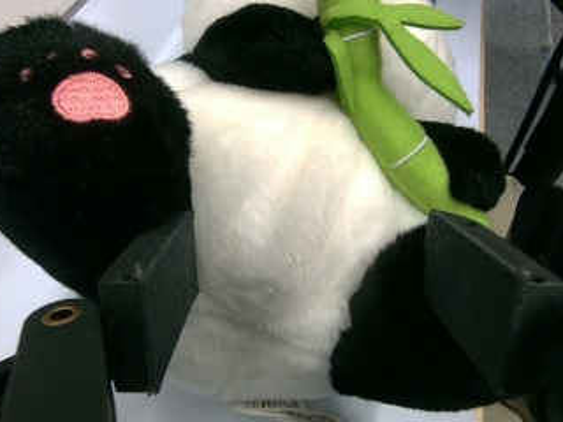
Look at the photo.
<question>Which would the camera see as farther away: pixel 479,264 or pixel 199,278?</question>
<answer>pixel 199,278</answer>
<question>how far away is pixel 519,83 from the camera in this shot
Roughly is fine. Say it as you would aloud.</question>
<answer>one hundred seventeen centimetres</answer>
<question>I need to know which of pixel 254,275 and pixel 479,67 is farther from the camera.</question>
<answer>pixel 479,67</answer>
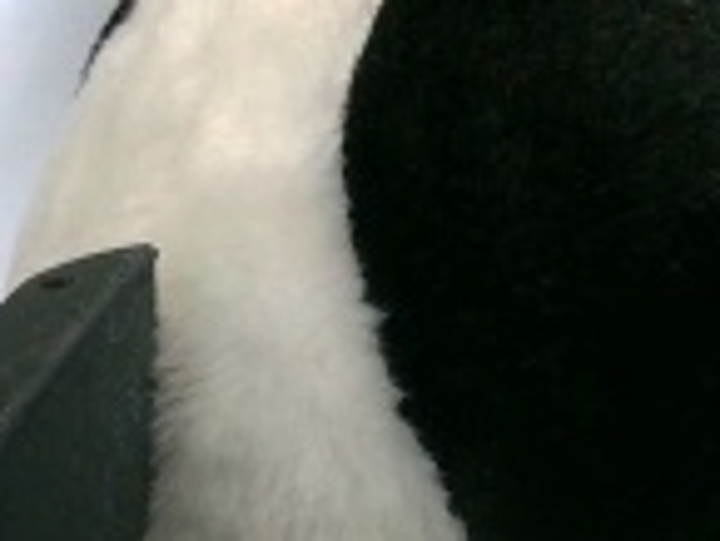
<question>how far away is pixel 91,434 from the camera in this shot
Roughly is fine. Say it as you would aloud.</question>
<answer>nine centimetres</answer>
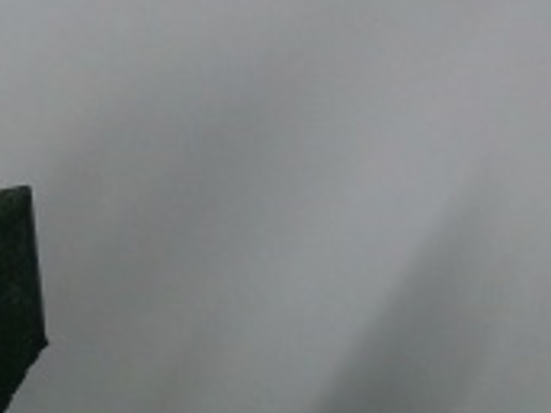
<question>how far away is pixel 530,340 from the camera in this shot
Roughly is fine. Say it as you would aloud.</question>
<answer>fifteen centimetres</answer>
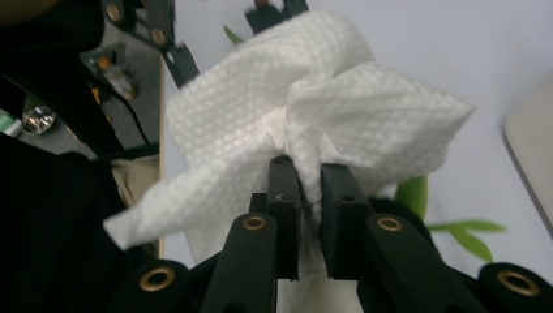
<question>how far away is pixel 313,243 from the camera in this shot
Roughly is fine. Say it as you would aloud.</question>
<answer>nine centimetres</answer>
